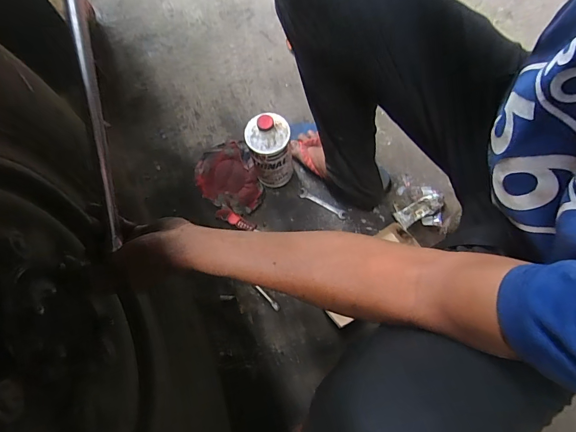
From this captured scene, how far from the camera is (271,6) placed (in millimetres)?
987

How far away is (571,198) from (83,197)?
541 mm

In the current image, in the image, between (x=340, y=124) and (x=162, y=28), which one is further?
(x=162, y=28)

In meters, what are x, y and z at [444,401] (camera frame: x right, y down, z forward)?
(0.114, 0.135, 0.262)

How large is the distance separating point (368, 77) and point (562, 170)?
28.7 centimetres

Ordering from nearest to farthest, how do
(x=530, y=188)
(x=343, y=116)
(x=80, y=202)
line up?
1. (x=530, y=188)
2. (x=80, y=202)
3. (x=343, y=116)

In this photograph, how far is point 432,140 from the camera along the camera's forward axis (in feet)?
1.671

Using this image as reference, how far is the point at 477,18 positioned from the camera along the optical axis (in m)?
0.454

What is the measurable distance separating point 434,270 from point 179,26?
3.229ft

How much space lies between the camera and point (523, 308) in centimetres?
23.6

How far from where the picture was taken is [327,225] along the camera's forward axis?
800 mm

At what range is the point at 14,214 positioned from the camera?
0.393 m

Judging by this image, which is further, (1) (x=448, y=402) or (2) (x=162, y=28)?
(2) (x=162, y=28)

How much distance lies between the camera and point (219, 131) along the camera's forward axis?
891 mm

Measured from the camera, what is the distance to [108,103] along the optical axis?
0.880 meters

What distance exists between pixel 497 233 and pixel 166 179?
2.285 feet

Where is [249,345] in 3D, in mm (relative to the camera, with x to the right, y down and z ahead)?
(-79, 264, 734)

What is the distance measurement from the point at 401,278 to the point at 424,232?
47.4 centimetres

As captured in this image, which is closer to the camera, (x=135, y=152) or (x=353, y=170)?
(x=353, y=170)

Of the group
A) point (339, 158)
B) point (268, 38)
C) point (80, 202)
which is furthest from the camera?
point (268, 38)

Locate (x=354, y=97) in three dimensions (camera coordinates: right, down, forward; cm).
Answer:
(9.9, -17.7, 53.5)

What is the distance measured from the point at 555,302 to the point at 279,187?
64.3cm

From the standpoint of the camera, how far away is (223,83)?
931mm
